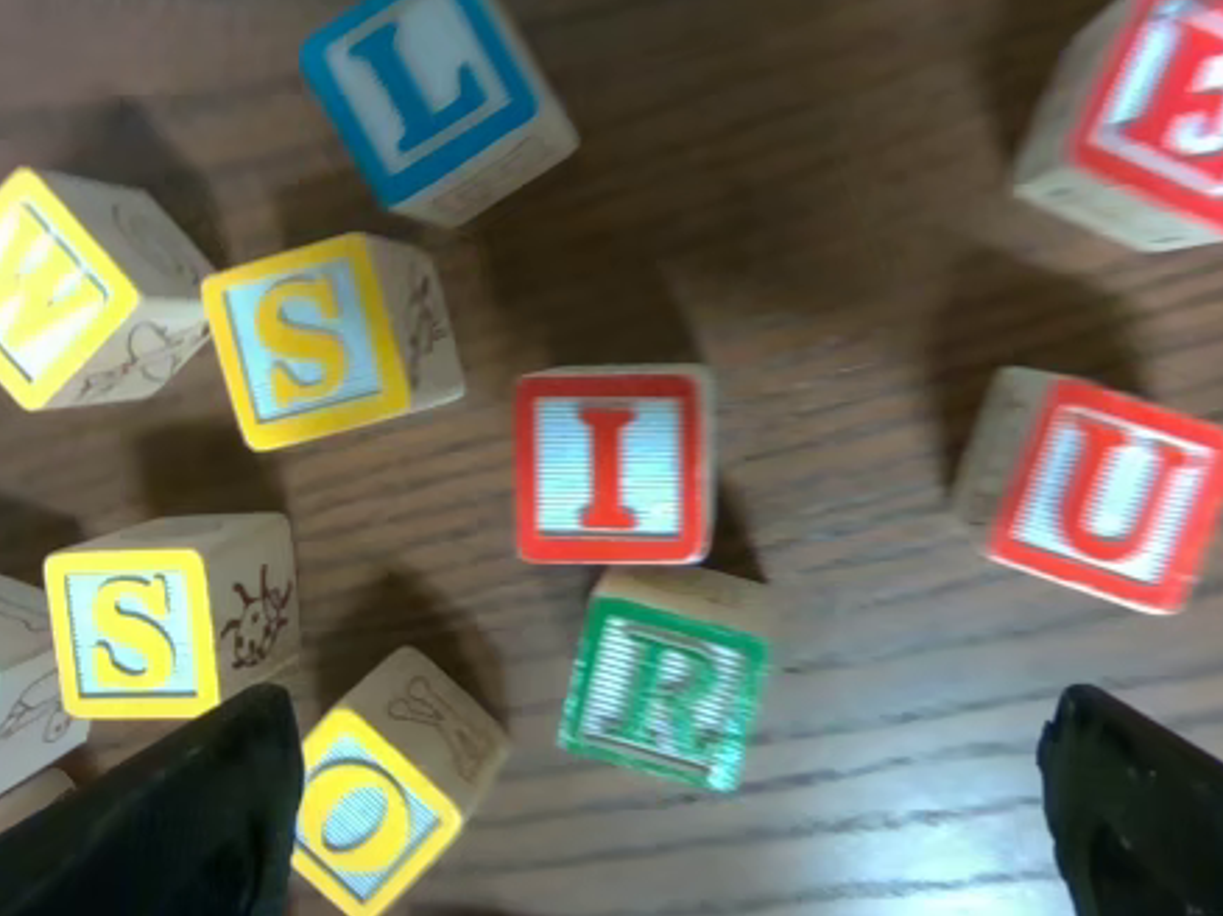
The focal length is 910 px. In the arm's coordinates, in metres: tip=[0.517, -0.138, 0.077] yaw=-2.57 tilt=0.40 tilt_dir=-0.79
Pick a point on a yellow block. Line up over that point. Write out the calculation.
Yellow block: at (300, 311)
Going straight down, the gripper lands at: (684, 612)
Gap right in the picture ≈ -0.062 m
Gap up in the picture ≈ 0.047 m
Picture right, in the arm's axes = (cos(yaw), sin(yaw)) = (cos(-2.57), sin(-2.57)) = (-0.841, -0.541)
Picture up, in the arm's axes = (-sin(yaw), cos(yaw)) = (0.541, -0.841)
Move = gap right · picture right + gap up · picture up = -0.062 · (-0.841, -0.541) + 0.047 · (0.541, -0.841) = (0.078, -0.006) m
Target = tip + move = (0.517, -0.138) + (0.078, -0.006) = (0.595, -0.144) m
Length of the move = √(0.078² + (-0.006)²) = 0.078 m
Lined up before moving (within 0.02 m)? 0.078 ≥ 0.02, so no
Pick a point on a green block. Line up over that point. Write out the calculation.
Green block: at (665, 685)
Going straight down, the gripper lands at: (684, 612)
Gap right in the picture ≈ -0.002 m
Gap up in the picture ≈ -0.013 m
Picture right, in the arm's axes = (cos(yaw), sin(yaw)) = (cos(-2.57), sin(-2.57)) = (-0.841, -0.541)
Picture up, in the arm's axes = (-sin(yaw), cos(yaw)) = (0.541, -0.841)
Move = gap right · picture right + gap up · picture up = -0.002 · (-0.841, -0.541) + (-0.013) · (0.541, -0.841) = (-0.005, 0.012) m
Target = tip + move = (0.517, -0.138) + (-0.005, 0.012) = (0.512, -0.126) m
Length of the move = √((-0.005)² + 0.012²) = 0.013 m
Lined up before moving (within 0.02 m)? 0.013 < 0.02, so yes
